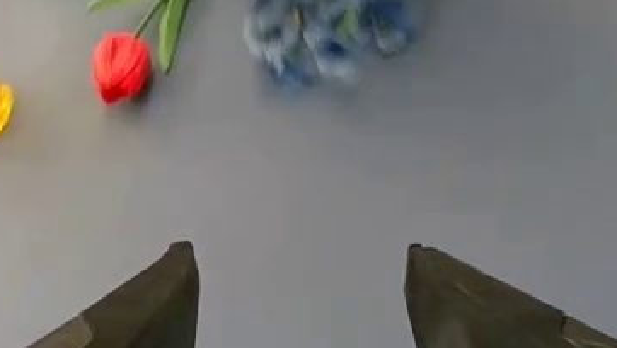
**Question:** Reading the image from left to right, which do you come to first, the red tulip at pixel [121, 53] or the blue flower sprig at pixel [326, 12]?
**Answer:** The red tulip

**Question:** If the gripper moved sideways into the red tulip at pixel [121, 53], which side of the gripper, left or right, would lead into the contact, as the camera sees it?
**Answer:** Left

